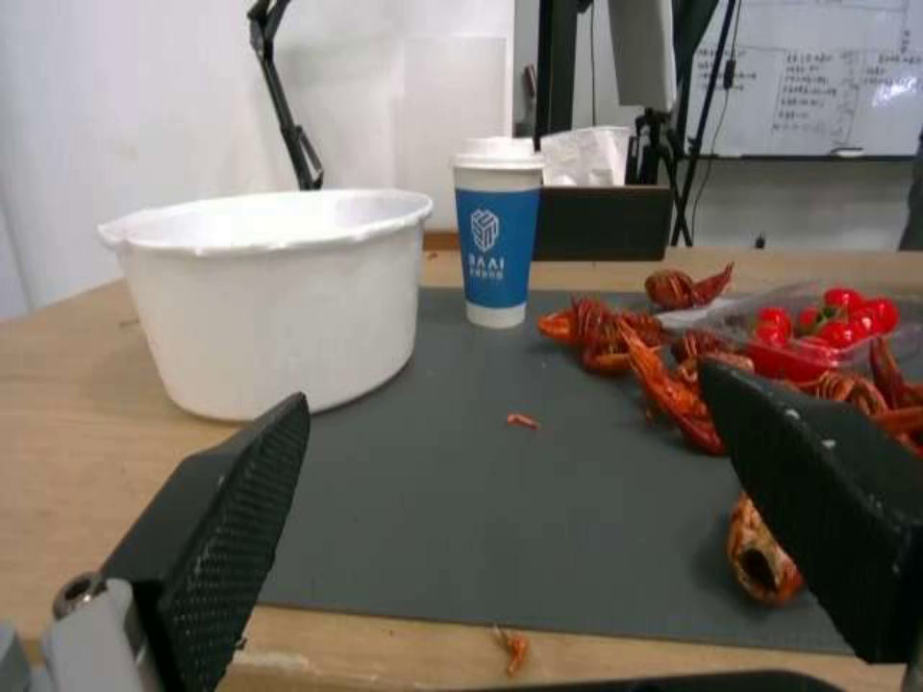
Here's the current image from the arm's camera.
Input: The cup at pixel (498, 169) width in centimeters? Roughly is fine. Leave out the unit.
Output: 7
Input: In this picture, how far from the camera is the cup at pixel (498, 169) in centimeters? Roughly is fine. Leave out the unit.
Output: 38
